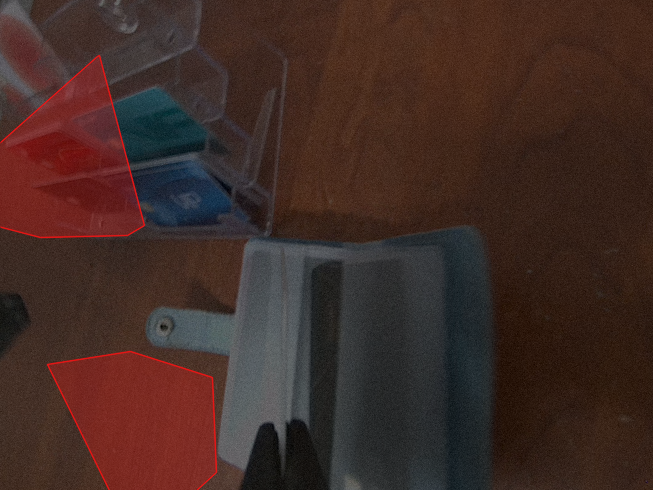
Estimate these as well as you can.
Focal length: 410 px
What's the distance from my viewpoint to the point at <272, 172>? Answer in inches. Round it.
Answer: approx. 9 inches
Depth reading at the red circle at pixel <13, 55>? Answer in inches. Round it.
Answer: approx. 9 inches
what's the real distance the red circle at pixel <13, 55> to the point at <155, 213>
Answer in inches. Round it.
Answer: approx. 5 inches
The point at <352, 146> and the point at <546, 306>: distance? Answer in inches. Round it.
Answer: approx. 4 inches
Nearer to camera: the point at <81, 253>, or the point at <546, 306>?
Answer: the point at <546, 306>
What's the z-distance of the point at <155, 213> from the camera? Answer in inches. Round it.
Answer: approx. 10 inches
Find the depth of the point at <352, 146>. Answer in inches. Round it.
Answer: approx. 8 inches
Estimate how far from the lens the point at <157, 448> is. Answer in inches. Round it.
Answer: approx. 10 inches
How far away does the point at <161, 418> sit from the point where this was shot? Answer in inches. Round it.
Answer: approx. 10 inches
